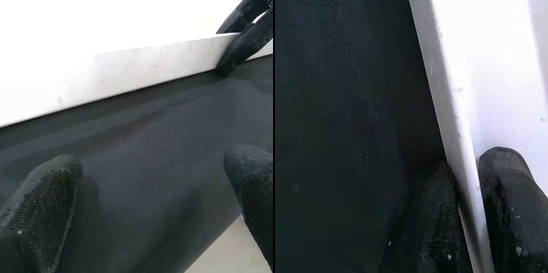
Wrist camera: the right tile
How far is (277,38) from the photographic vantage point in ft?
0.36

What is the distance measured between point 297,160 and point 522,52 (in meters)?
0.10

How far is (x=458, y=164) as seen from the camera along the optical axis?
3.00 inches

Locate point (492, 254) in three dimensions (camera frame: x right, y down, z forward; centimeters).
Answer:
(2.0, 2.9, 7.0)

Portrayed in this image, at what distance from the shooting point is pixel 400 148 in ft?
0.37

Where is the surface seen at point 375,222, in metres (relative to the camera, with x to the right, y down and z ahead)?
(-0.013, 0.033, 0.116)

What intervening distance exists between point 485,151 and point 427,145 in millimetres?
23

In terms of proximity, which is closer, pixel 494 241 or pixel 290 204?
pixel 494 241

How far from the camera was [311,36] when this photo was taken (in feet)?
0.37

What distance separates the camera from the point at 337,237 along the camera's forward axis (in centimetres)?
11.6

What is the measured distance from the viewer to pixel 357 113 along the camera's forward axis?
0.11m

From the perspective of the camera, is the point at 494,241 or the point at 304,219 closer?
the point at 494,241

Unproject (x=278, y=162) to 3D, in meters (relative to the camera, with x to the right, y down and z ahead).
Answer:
(-0.048, 0.009, 0.113)

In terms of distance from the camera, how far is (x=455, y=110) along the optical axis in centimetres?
6.9

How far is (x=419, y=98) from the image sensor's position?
11.3cm

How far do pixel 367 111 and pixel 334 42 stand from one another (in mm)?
28

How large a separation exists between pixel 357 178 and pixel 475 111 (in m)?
0.05

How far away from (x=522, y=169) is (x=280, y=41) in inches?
3.76

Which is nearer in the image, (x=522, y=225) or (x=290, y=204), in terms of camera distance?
(x=522, y=225)

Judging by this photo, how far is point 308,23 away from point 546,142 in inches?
4.07

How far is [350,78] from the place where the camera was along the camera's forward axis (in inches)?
4.44
